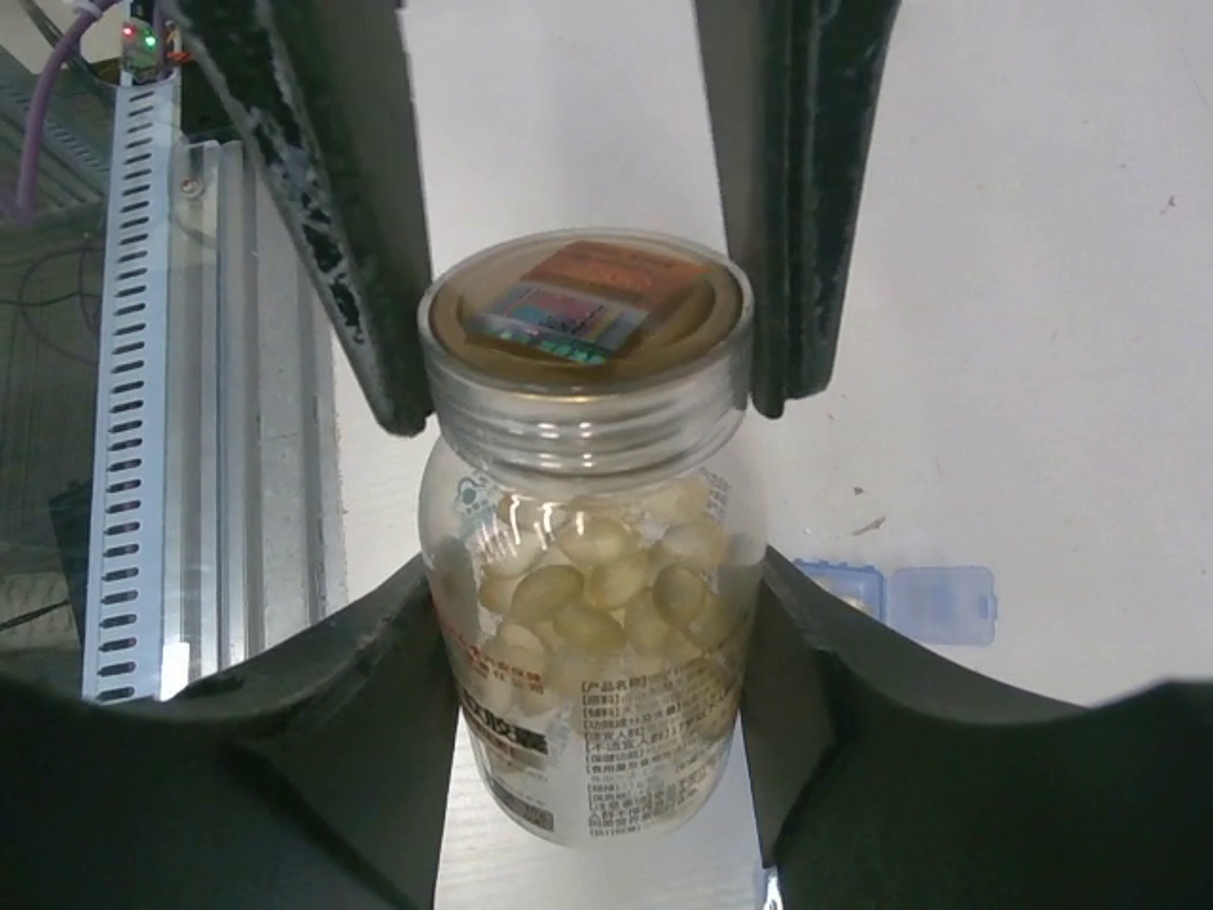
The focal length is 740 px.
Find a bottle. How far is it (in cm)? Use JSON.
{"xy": [592, 512], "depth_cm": 9.0}
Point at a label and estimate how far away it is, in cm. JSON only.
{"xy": [579, 308], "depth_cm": 8.5}
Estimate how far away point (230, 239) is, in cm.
40.0
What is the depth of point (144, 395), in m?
0.38
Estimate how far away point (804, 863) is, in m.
0.09
